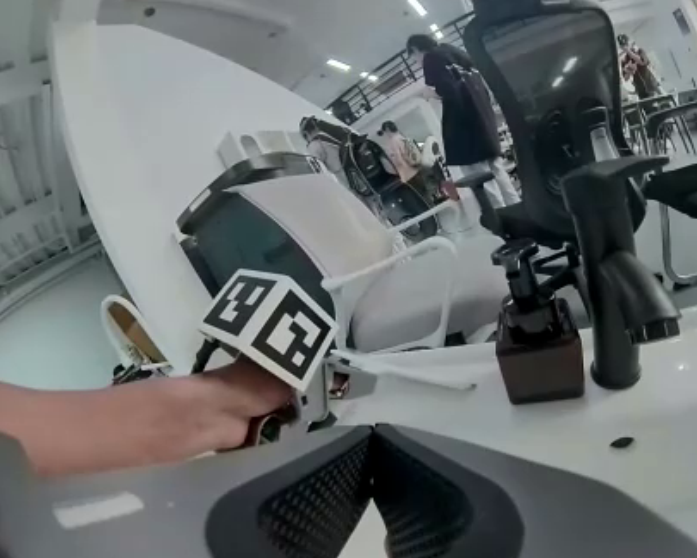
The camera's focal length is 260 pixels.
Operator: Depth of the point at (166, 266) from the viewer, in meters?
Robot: 0.914
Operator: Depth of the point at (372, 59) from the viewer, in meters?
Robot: 4.872
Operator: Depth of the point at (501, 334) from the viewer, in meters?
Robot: 0.192
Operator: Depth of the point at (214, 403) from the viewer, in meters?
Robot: 0.170
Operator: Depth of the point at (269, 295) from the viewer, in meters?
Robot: 0.181
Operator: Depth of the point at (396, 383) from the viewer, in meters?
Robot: 0.305
